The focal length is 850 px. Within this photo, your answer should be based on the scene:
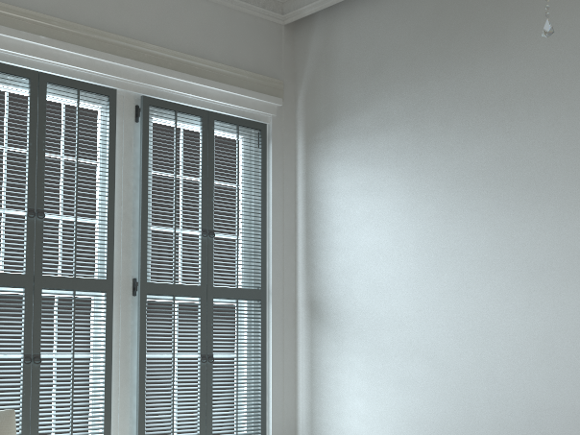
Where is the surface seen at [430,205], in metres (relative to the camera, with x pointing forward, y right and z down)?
(4.37, 0.70, -0.05)

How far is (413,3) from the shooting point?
4602 mm

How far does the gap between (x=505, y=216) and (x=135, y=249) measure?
181 cm

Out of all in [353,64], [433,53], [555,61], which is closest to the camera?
[555,61]

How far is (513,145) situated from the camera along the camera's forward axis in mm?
4075

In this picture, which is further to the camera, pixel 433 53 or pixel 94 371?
pixel 433 53

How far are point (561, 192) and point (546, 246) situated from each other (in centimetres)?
24

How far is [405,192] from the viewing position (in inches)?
177

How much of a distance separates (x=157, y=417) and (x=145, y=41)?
76.6 inches

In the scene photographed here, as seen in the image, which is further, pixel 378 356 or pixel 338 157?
pixel 338 157

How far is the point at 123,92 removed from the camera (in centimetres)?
437

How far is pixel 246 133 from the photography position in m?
4.95

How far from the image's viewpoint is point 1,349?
12.1 feet

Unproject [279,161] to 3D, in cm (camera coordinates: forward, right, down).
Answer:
(505, -6, -33)

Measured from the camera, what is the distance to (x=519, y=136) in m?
4.06

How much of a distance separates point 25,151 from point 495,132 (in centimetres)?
221

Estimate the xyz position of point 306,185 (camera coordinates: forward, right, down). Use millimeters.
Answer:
(5031, 95, -183)

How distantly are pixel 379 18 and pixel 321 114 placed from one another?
62 centimetres

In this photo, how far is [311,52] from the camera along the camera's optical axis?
5.12 m

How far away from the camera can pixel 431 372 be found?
4.25 m

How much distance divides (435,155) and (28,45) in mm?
2059

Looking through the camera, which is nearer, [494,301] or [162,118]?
[494,301]

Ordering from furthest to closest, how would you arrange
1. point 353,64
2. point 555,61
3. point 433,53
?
1. point 353,64
2. point 433,53
3. point 555,61
